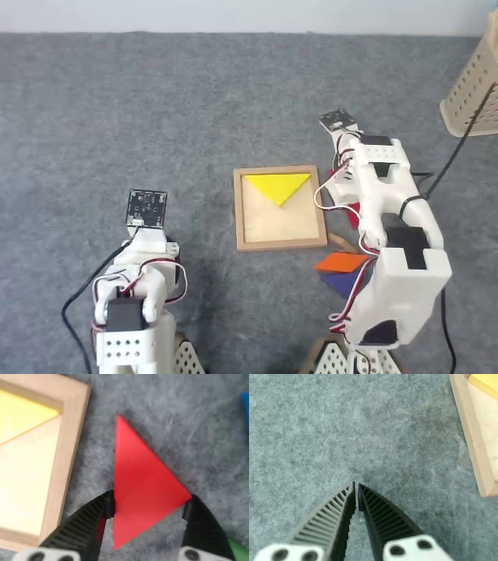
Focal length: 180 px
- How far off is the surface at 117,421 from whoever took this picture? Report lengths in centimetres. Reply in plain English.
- Somewhere near 9 cm.
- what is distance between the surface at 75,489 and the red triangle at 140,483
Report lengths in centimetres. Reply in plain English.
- It's about 4 cm.
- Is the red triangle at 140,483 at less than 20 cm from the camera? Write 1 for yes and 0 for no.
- 1
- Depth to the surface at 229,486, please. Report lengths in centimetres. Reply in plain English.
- I'd estimate 11 cm.
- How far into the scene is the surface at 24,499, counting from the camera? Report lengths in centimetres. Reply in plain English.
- Looks like 12 cm.
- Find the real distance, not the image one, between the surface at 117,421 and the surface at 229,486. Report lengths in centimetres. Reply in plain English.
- It's about 8 cm.
